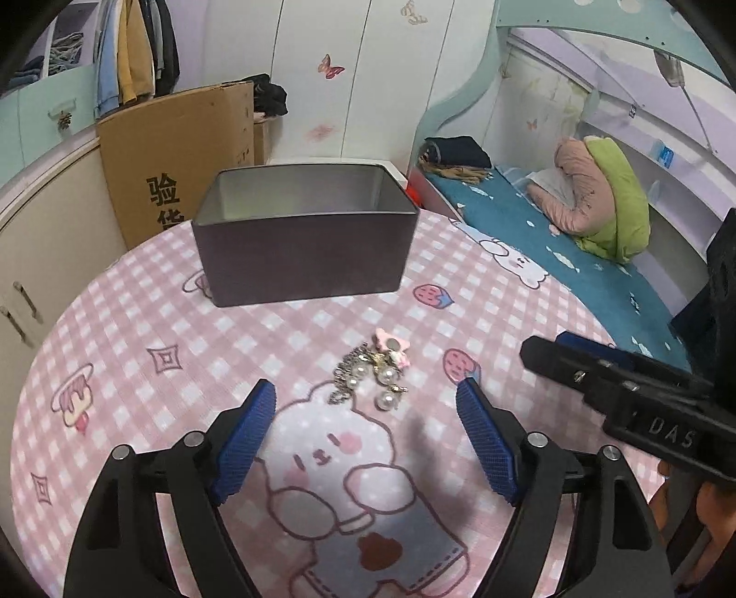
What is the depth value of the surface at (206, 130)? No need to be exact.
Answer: 54 centimeters or so.
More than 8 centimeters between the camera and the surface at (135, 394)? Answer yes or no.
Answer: Yes
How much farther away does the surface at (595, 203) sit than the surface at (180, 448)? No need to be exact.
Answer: Just about 87 centimeters.
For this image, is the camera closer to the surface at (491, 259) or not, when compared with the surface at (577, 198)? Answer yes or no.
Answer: Yes
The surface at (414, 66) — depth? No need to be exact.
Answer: It's about 103 centimeters away.
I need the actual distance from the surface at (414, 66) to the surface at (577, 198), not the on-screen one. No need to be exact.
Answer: Around 103 centimeters.
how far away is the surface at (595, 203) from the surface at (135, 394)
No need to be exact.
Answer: Close to 153 centimeters.
